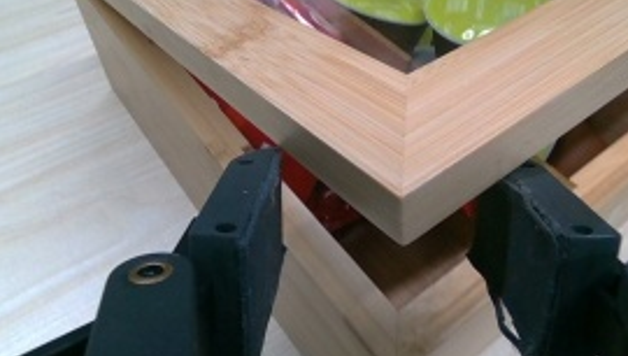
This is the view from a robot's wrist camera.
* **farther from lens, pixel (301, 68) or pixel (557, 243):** Pixel (301, 68)
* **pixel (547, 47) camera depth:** 10 cm
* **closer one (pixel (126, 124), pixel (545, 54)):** Pixel (545, 54)
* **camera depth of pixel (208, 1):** 16 cm
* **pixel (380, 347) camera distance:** 12 cm
